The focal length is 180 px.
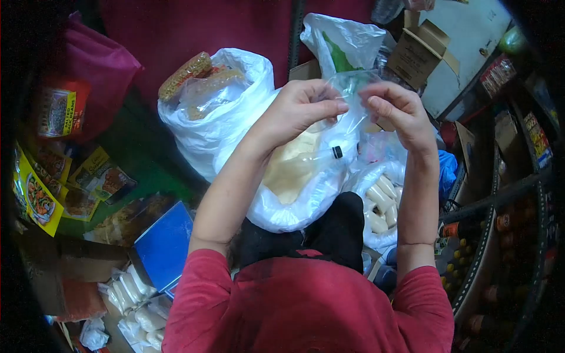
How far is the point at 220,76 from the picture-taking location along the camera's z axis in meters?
0.426

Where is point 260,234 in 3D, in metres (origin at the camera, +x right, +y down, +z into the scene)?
(-0.084, 0.149, 0.502)

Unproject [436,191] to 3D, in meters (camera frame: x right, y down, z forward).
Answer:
(0.236, 0.015, 0.221)

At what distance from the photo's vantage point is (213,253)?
243 millimetres

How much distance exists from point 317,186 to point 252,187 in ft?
0.680

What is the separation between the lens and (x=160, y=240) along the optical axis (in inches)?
21.80

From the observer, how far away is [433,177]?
0.209m

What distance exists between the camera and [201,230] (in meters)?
0.257

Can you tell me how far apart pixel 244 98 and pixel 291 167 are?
0.227m

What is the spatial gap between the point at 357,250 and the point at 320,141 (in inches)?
13.55

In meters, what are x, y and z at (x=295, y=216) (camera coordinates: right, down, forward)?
(0.012, 0.071, 0.373)

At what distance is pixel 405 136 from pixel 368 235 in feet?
1.728

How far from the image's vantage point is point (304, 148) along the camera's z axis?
507 millimetres

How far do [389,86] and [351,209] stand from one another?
0.462 metres

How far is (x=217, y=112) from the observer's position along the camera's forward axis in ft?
1.197

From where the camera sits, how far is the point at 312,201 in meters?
0.398

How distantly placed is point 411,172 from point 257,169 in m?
0.234

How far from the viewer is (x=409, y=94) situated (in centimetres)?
16.8
